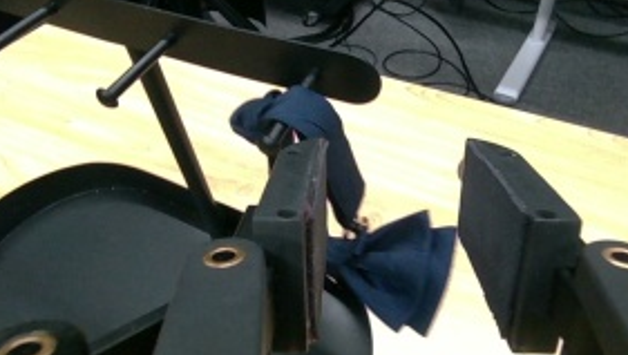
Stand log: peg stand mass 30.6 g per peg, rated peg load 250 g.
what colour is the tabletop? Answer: light yellowish wood
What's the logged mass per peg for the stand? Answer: The logged mass is 30.6 g per peg.
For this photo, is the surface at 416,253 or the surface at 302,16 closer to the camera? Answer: the surface at 416,253
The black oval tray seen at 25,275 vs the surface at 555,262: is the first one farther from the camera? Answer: yes
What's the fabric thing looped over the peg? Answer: a bow tie
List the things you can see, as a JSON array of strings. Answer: ["bow tie", "black stand with pegs", "black tray", "gripper jaws", "wooden tabletop", "cables", "grey floor"]
